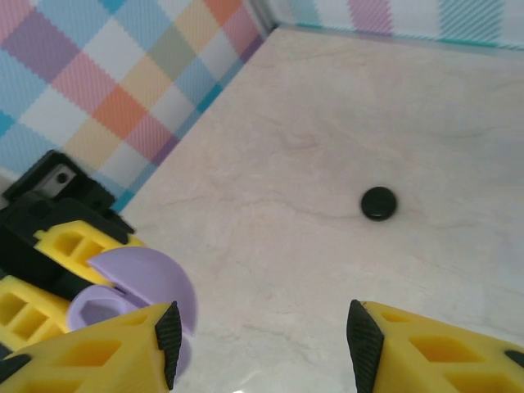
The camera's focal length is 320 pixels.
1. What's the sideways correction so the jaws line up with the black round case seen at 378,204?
Something like 15.7 cm right.
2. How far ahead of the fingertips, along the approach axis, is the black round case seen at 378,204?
About 31.2 cm along the axis.
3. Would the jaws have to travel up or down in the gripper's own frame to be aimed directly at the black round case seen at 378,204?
Shift down.
